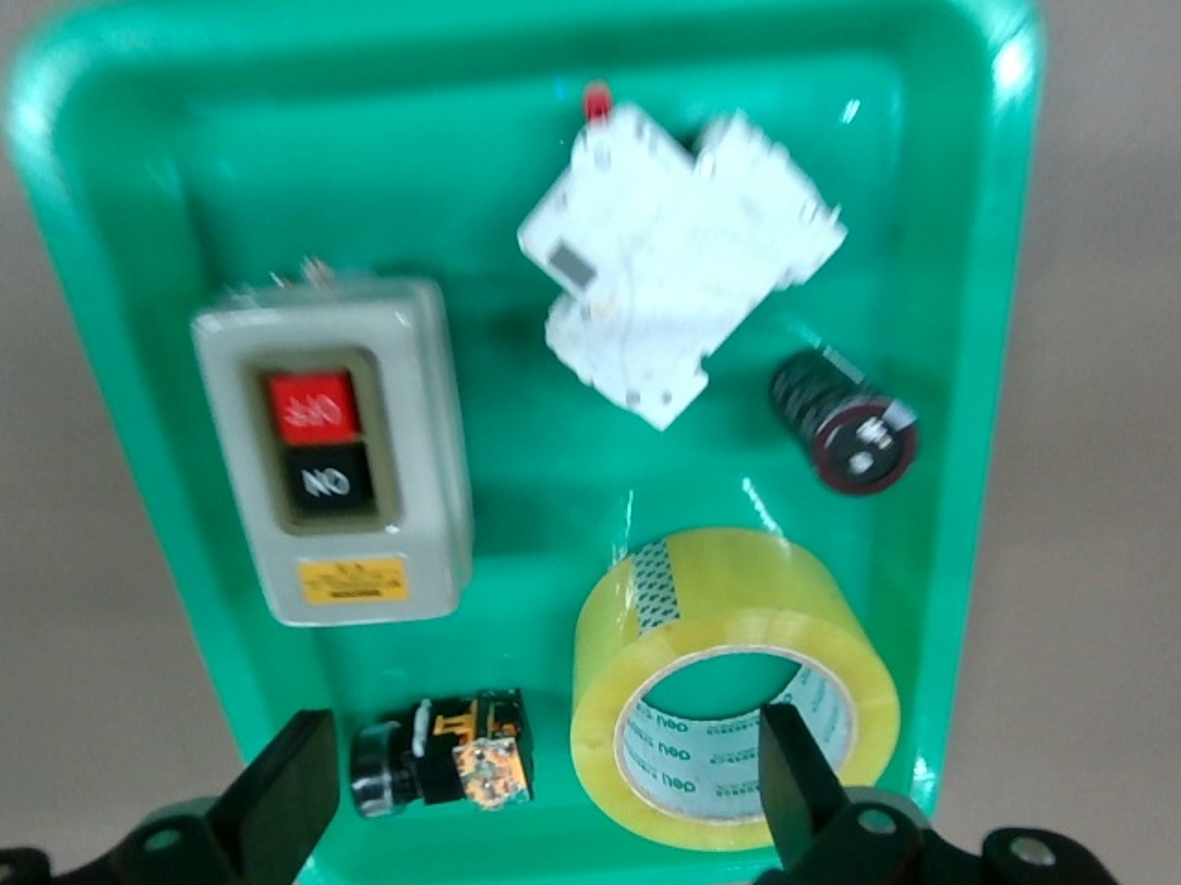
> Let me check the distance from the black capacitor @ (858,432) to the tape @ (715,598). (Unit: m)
Around 0.072m, point to point.
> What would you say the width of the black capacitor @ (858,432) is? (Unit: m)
Maybe 0.025m.
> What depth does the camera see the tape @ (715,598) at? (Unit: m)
Around 0.230m.
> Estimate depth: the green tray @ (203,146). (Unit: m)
About 0.206m.
